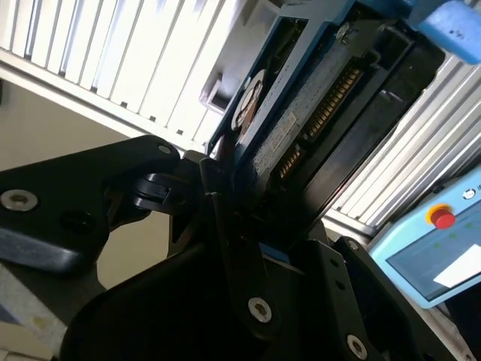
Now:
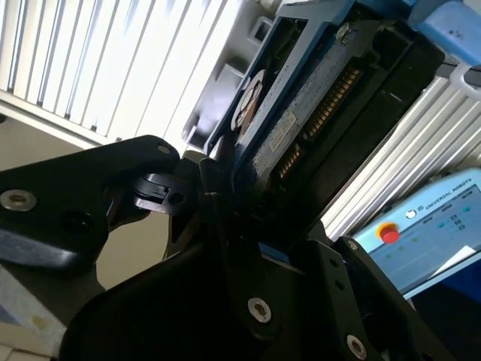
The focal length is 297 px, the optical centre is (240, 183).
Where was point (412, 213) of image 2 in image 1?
[470, 193]
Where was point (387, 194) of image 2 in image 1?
[435, 174]
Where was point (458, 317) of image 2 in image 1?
out of view
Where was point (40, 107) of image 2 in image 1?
[29, 61]
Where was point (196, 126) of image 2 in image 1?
[218, 85]
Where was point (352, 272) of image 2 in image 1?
on the gripper
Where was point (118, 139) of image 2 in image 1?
[123, 103]
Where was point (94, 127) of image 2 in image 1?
[94, 88]
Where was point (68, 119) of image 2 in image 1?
[62, 76]
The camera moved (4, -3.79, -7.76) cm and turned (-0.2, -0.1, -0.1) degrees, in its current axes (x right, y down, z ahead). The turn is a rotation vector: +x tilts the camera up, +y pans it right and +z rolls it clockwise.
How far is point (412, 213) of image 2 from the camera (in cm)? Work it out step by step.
In image 1: (470, 193)
Lens distortion: small
Corrected for the turn = (470, 193) rotated by (0.2, 0.1, 0.1) degrees = (471, 192)
Shift in x = 471 - 412 = 59 px
Pixels from centre = 471 - 240 = 231 px
Depth = (focal length * move right - pixels from centre * move ahead) / shift = (297 * 4 - 231 * (-7.76)) / 59 = (1188 - (-1792.56)) / 59 = 2980.56 / 59 = 50.5 cm
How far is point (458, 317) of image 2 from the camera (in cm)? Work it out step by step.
In image 1: out of view, so can't triangulate
Depth ~ 82.2 cm
